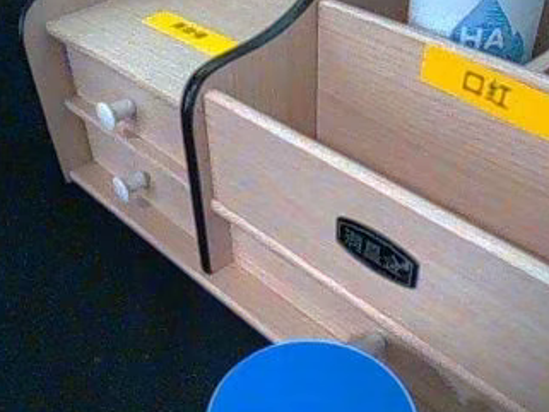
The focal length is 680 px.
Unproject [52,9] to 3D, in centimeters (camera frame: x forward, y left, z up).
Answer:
(29.6, 9.8, 8.6)

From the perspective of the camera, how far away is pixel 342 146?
0.275m

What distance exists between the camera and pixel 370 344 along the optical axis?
0.745 feet

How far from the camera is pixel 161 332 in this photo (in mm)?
264

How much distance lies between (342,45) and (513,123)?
71 millimetres

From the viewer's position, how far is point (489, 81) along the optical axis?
0.687ft

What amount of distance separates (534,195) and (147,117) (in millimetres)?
150

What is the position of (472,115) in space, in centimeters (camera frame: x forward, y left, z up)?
(22.1, -6.4, 2.9)

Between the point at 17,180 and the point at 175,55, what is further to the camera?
the point at 17,180

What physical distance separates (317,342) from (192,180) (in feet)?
0.295

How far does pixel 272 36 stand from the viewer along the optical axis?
24.2 cm

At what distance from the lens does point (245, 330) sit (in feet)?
0.864

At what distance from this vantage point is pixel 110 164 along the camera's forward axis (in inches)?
13.03

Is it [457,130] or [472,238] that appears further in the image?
[457,130]

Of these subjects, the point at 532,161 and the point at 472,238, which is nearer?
the point at 472,238

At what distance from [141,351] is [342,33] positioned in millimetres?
141

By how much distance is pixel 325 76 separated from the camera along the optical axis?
0.868 feet

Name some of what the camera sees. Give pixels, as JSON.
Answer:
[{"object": "box", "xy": [471, 209]}]
